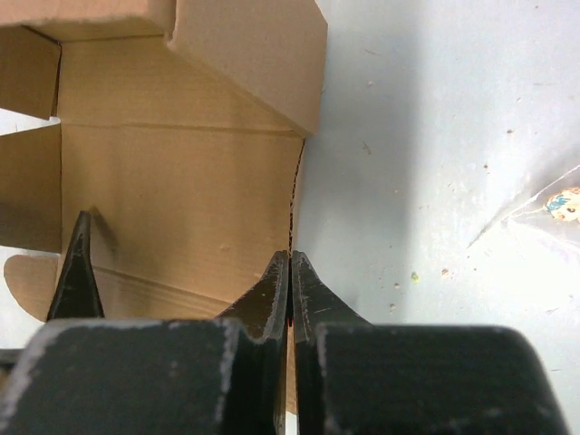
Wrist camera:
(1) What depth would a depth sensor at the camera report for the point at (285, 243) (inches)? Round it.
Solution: 7 inches
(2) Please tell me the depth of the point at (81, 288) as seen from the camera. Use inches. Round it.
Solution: 7 inches
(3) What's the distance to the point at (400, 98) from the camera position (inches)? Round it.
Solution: 6 inches
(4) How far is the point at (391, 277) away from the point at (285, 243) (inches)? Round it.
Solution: 2 inches
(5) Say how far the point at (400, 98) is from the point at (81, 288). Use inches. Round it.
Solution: 7 inches
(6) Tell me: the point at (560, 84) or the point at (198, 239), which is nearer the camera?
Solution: The point at (560, 84)
